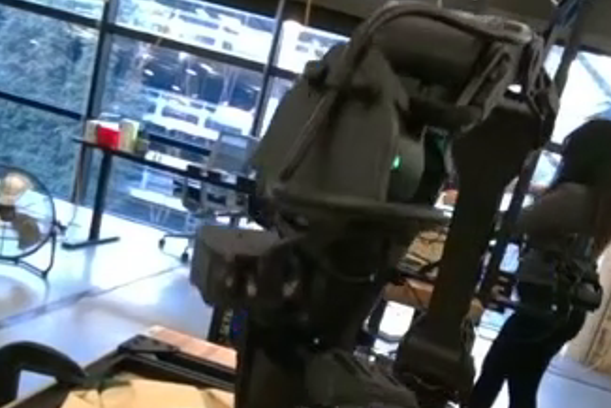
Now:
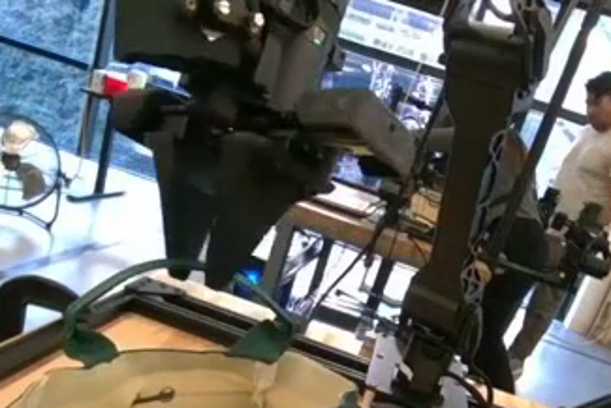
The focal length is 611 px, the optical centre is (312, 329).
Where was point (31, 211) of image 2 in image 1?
[26, 260]
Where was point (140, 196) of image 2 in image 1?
[134, 241]
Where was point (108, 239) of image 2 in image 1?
[104, 285]
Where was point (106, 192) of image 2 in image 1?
[101, 238]
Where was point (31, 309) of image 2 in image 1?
[25, 374]
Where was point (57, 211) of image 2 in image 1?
[52, 259]
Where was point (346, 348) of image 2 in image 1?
hidden
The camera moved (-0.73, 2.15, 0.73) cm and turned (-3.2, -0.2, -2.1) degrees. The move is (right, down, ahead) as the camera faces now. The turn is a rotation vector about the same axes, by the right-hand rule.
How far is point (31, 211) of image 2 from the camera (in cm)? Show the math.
Match in image 1: (26, 260)
Lens distortion: small
Without the rotation = (26, 260) rotated by (3.2, 0.2, 2.1) degrees = (30, 215)
Parallax in y = 215 - 211 = 4 px, too small to triangulate
Estimated depth: about 387.0 cm
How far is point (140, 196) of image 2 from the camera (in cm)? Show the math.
Match in image 1: (134, 241)
Lens distortion: small
Without the rotation = (134, 241) rotated by (3.2, 0.2, 2.1) degrees = (139, 199)
Parallax in y = 199 - 196 = 3 px, too small to triangulate
Estimated depth: about 519.6 cm
